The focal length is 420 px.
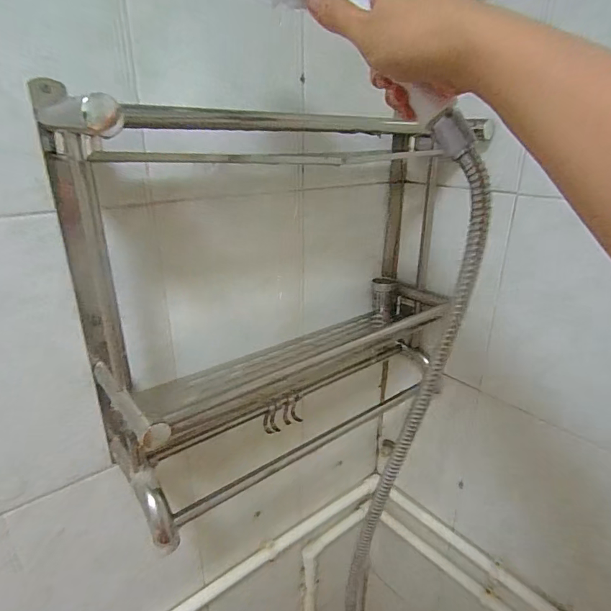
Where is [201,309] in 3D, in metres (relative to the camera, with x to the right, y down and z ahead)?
(-0.126, 0.005, 0.517)

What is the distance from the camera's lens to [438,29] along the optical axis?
0.228m

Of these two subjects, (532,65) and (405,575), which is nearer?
(532,65)

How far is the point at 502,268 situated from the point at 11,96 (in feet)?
1.872

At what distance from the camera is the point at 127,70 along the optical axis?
0.401 m

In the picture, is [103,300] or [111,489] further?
[111,489]

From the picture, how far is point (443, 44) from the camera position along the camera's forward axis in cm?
22.8

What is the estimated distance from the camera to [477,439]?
0.670 m

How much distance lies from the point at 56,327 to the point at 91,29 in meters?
0.273

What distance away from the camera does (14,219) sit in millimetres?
376

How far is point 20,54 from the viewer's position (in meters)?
0.346

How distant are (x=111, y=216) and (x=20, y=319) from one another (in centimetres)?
13.0

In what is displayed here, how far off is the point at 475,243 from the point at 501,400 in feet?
1.323

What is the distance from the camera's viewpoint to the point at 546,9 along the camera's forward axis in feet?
1.625

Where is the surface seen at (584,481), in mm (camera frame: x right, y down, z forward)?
(378, 239, 559)

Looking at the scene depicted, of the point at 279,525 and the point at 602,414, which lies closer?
the point at 602,414

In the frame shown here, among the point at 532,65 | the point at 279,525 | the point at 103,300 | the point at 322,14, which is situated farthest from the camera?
the point at 279,525

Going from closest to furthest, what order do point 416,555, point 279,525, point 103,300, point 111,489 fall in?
point 103,300 < point 111,489 < point 279,525 < point 416,555

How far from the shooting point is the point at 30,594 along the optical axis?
0.481 meters

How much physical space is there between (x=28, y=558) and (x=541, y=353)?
2.204ft

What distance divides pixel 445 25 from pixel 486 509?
2.325ft

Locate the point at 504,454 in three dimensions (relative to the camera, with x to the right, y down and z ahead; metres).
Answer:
(0.311, 0.234, 0.647)

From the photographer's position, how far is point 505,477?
2.142 ft
